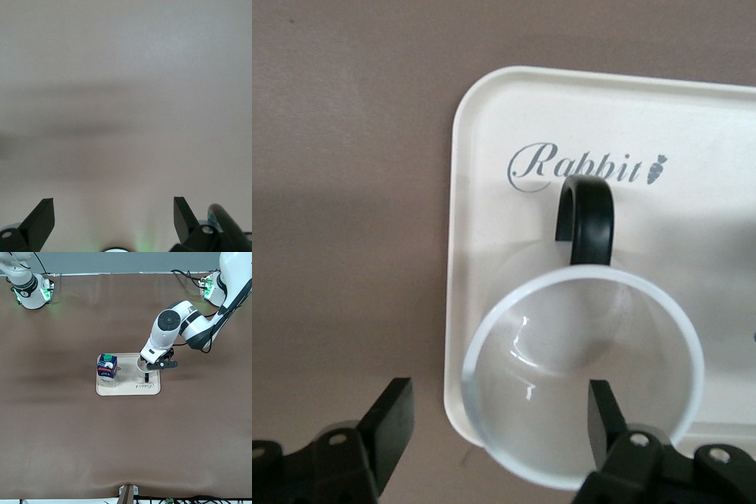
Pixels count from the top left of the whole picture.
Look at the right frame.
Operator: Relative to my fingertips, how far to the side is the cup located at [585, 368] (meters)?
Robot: 0.047 m to the right
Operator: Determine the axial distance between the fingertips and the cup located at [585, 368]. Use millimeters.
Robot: about 82 mm
